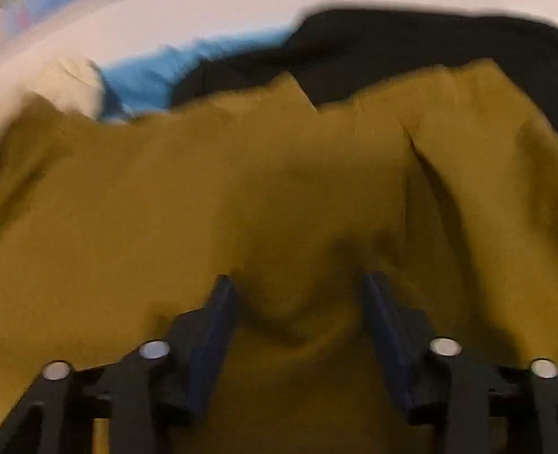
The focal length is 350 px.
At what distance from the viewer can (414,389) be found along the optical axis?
6.8 centimetres

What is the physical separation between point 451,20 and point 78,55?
462 millimetres

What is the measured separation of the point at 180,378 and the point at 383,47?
0.885 feet

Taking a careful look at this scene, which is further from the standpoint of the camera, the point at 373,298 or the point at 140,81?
the point at 140,81

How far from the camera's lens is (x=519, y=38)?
8.31 inches

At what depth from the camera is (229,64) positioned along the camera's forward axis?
0.291 m

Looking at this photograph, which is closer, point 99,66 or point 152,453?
point 152,453

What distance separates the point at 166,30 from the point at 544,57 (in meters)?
0.391

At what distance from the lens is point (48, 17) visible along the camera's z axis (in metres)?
0.335

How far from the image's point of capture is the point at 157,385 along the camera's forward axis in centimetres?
7.0

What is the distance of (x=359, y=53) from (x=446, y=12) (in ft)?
0.333

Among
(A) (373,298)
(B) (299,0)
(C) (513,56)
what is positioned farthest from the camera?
(B) (299,0)

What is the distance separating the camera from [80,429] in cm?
6.1

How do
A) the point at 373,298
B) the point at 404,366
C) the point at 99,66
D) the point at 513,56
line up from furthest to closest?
the point at 99,66 → the point at 513,56 → the point at 373,298 → the point at 404,366

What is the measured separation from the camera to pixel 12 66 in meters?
0.410

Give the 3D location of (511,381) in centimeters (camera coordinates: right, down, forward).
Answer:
(5.6, 4.0, 6.6)

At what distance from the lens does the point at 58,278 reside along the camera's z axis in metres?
0.154

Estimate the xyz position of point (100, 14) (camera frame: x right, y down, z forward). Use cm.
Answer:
(-22.7, -25.6, 33.2)

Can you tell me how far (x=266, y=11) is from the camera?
1.016 ft

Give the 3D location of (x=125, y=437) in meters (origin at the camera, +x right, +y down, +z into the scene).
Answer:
(-0.029, 0.039, 0.052)

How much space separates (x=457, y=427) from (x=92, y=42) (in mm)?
505

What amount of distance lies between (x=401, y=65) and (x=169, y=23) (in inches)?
10.55

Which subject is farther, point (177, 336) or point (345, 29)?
point (345, 29)
